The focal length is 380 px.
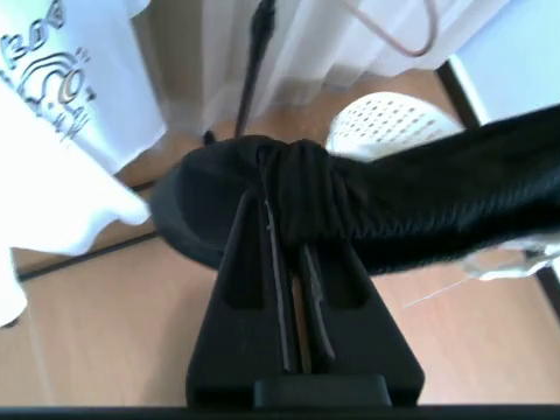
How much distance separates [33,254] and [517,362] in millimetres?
1632

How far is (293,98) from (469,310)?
0.961 metres

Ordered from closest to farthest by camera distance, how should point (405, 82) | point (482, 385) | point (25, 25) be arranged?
point (25, 25)
point (482, 385)
point (405, 82)

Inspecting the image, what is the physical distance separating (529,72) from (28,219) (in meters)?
1.415

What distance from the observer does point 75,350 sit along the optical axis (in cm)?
107.9

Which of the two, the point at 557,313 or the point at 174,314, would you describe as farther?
the point at 557,313

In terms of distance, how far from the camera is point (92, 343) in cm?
109.3

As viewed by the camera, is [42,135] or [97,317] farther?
[97,317]

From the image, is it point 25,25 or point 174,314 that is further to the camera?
point 174,314

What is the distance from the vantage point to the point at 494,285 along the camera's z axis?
4.620 ft

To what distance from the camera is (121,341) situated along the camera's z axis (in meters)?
1.111

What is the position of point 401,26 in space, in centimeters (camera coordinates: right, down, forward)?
(35.3, -53.4, 112.9)

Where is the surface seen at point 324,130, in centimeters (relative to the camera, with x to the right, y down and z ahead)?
(16.3, -29.3, 141.6)

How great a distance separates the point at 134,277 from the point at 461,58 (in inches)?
54.83

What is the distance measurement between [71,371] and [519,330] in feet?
4.866

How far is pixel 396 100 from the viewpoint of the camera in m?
1.147

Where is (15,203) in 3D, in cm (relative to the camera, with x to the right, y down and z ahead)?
(-32.3, -0.8, 44.1)

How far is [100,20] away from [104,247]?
801mm

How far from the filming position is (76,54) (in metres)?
0.500

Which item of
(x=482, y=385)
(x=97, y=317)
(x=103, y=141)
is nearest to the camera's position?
(x=103, y=141)

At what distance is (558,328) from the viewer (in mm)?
1419

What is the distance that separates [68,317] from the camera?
1.094 meters

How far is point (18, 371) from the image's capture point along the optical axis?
103.5cm
